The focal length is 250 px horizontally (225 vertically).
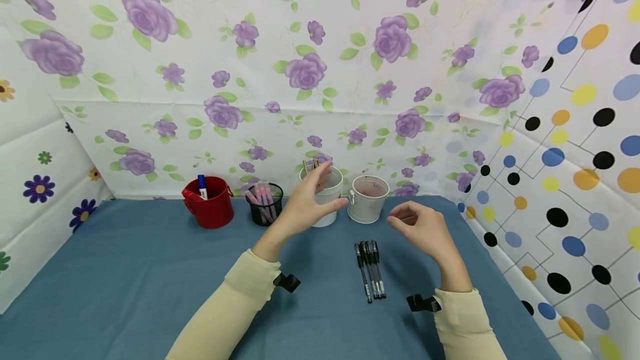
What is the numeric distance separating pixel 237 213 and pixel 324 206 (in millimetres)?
335

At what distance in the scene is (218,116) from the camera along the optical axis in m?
0.566

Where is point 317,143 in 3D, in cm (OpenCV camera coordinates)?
(-1.2, -10.9, 63.8)

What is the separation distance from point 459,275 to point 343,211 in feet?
1.163

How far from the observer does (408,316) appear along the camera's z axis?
0.489m

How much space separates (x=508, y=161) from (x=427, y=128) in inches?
7.90

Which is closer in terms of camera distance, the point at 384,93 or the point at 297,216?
the point at 297,216

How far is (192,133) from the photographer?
1.893 feet

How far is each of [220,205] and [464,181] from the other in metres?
0.667

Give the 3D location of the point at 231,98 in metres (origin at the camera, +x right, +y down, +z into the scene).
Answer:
(-0.199, -0.201, 0.540)

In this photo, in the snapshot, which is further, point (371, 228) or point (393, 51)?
point (371, 228)

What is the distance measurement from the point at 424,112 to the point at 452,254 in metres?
0.392

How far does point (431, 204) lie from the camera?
2.525ft

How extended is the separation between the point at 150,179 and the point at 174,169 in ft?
0.239

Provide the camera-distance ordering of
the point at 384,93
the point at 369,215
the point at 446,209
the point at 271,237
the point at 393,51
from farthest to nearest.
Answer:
the point at 446,209 → the point at 369,215 → the point at 384,93 → the point at 393,51 → the point at 271,237

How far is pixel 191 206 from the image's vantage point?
22.42 inches

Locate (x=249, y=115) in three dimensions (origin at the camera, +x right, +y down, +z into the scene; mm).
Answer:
(-168, -169, 569)

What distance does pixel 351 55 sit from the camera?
0.513 metres

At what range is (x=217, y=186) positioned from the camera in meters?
0.644

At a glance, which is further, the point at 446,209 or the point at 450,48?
the point at 446,209

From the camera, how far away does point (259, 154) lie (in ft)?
2.097

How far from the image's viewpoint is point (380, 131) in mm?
629

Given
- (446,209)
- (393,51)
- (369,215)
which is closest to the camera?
(393,51)
